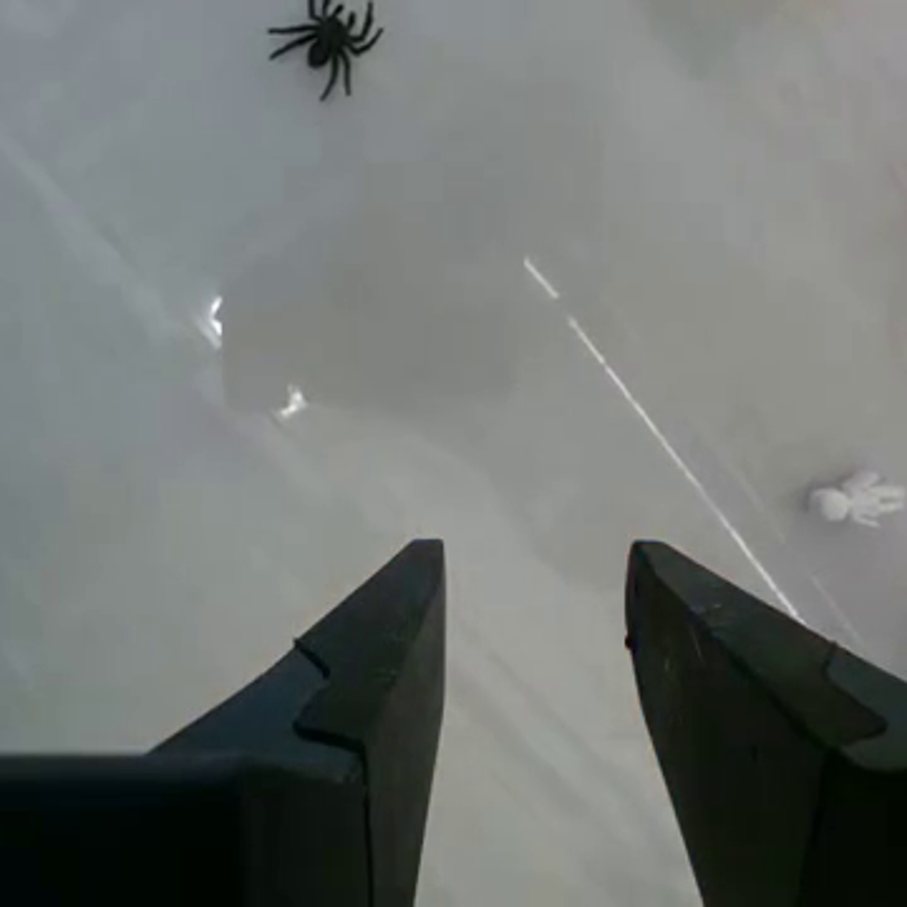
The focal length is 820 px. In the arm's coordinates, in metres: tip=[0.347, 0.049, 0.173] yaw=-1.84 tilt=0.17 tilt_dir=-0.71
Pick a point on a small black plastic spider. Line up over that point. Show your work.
Small black plastic spider: at (336, 41)
Going straight down, the gripper lands at: (474, 403)
Gap right in the picture ≈ -0.043 m
Gap up in the picture ≈ 0.115 m
Picture right, in the arm's axes = (cos(yaw), sin(yaw)) = (cos(-1.84), sin(-1.84)) = (-0.266, -0.964)
Picture up, in the arm's axes = (-sin(yaw), cos(yaw)) = (0.964, -0.266)
Move = gap right * picture right + gap up * picture up = -0.043 * (-0.266, -0.964) + 0.115 * (0.964, -0.266) = (0.122, 0.011) m
Goal = tip + move = (0.347, 0.049) + (0.122, 0.011) = (0.469, 0.060) m
Length of the move = sqrt(0.122^2 + 0.011^2) = 0.122 m
Lined up before the move (within 0.02 m)? 0.122 >= 0.02, so no
